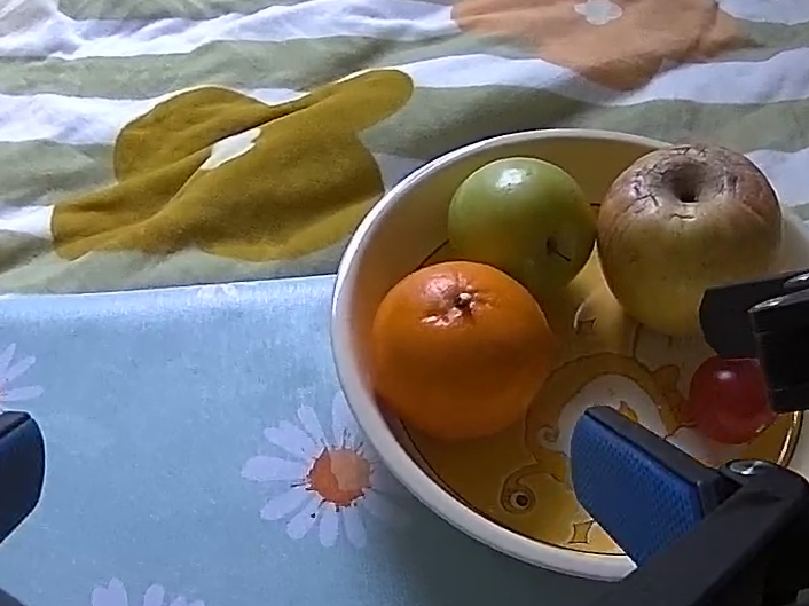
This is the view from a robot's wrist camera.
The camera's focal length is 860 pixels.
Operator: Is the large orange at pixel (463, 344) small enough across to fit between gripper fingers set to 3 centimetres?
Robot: nope
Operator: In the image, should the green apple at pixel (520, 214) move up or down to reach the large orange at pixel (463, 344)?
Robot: down
